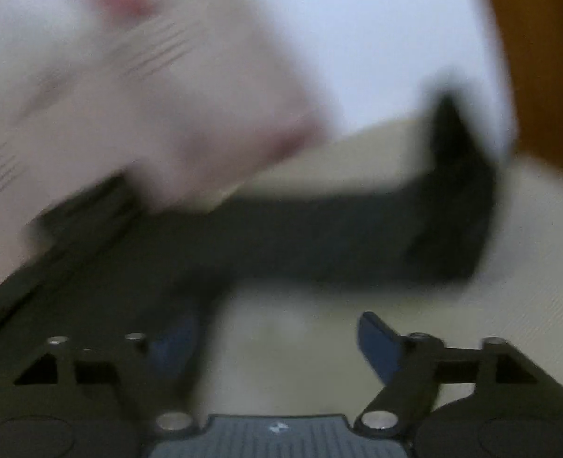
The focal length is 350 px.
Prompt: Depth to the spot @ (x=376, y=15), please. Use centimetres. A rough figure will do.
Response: The scene depth at the spot @ (x=376, y=15) is 44 cm.

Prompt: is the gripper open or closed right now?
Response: it's open, with a wide gap between the two fingers.

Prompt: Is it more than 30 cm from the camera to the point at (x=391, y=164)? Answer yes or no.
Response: Yes

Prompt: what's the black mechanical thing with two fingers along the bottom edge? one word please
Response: gripper

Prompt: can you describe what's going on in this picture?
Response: a black robot gripper is at the bottom of the frame, facing a pale surface with a large dark, soft-looking shape spread across it. behind that there's something pinkish and patterned on the left, a whitish area at the top and a bit of brown in the top right corner. everything past the gripper is quite blurry.

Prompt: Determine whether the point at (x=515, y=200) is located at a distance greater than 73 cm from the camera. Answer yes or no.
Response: No

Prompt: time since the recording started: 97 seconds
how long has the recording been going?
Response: 97 seconds

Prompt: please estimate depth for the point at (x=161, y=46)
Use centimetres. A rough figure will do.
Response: From where the picture was taken, the point at (x=161, y=46) is about 44 cm away.

